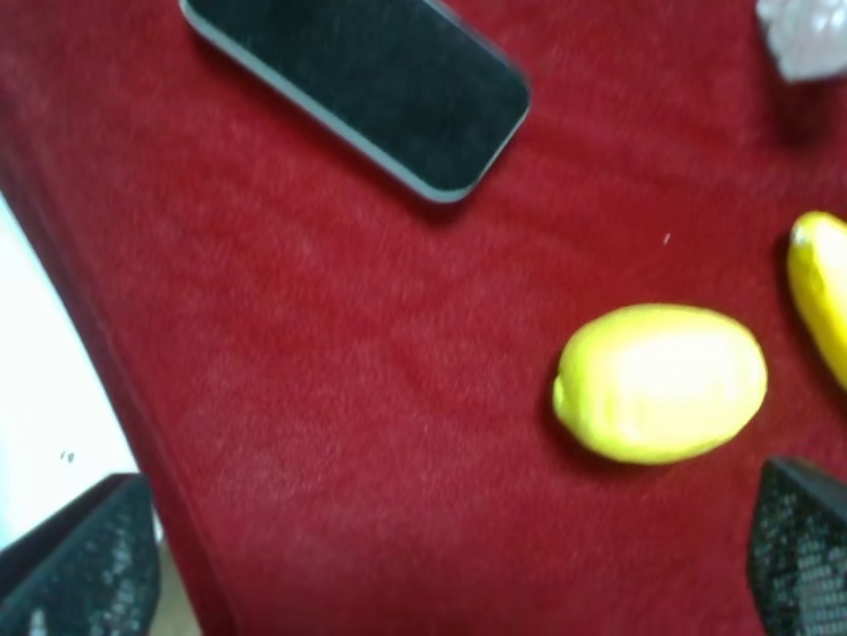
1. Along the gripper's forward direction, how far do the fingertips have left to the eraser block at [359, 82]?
20.7 centimetres
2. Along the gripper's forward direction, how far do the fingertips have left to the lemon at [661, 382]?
16.3 centimetres
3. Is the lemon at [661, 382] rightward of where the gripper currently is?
yes
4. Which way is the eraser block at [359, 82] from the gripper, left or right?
left
